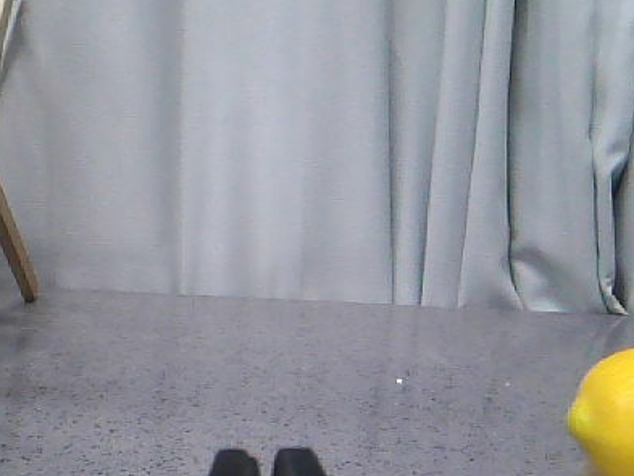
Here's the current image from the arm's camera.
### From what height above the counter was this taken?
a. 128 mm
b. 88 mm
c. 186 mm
c.

